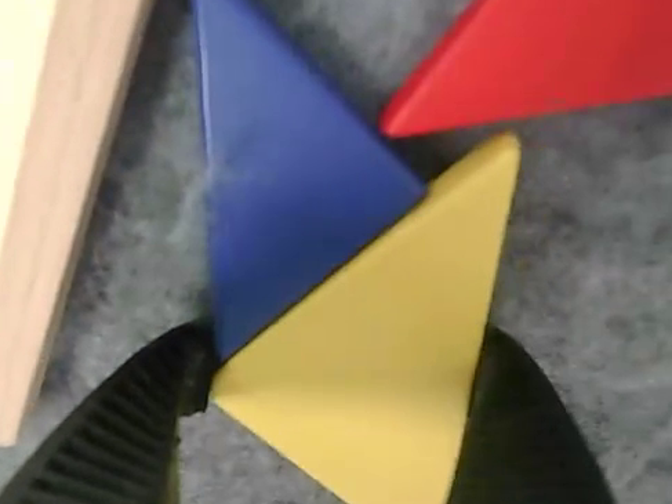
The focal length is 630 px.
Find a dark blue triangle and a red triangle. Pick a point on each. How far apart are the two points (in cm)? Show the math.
Dark blue triangle: at (275, 169), depth ≈ 9.6 cm
Red triangle: at (591, 29), depth ≈ 8.4 cm
Difference in the image plane ≈ 4.6 cm
Depth difference = 9.6 - 8.4 = 1.2 cm
Distance = √(difference in the image plane² + depth difference²) = √(4.6² + 1.2²) = 4.8 cm
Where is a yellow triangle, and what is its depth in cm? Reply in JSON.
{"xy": [370, 362], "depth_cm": 10.7}
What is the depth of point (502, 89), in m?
0.088
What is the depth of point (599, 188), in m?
0.101
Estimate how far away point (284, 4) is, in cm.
9.1
